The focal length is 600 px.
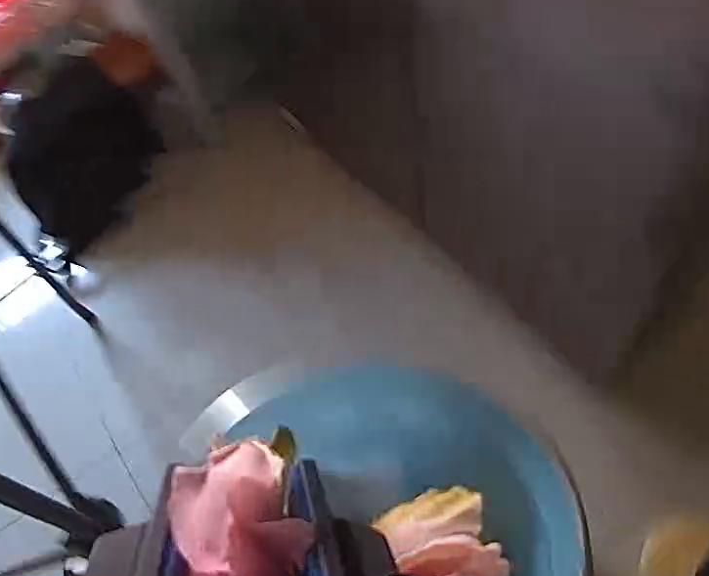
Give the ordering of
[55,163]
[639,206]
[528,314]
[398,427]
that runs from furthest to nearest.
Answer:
[55,163]
[528,314]
[639,206]
[398,427]

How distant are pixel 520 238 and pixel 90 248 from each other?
3.023 ft

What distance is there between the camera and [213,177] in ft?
4.346

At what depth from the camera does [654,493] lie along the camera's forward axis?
2.702ft

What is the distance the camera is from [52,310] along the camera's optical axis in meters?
1.191

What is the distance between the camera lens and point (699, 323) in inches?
38.05

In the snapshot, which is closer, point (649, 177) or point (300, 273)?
point (649, 177)

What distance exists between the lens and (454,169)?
89.2cm

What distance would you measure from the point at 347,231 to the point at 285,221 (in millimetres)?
133

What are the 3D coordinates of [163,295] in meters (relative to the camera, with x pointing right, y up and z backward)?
(-0.375, -0.013, -1.166)

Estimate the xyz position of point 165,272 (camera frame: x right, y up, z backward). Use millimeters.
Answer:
(-381, 34, -1200)

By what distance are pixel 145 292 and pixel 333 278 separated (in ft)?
1.263

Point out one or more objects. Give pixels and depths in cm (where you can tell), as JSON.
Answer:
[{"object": "round blue bin", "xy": [399, 432], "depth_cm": 38.7}, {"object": "grey sofa", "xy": [534, 20], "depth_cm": 55.8}, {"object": "pale petal", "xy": [448, 538]}]

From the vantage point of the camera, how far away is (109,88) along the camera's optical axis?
116.1cm

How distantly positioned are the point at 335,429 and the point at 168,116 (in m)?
1.149

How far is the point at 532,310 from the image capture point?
94.1cm

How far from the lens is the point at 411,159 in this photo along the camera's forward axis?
3.249 ft

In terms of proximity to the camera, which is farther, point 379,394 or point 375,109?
point 375,109
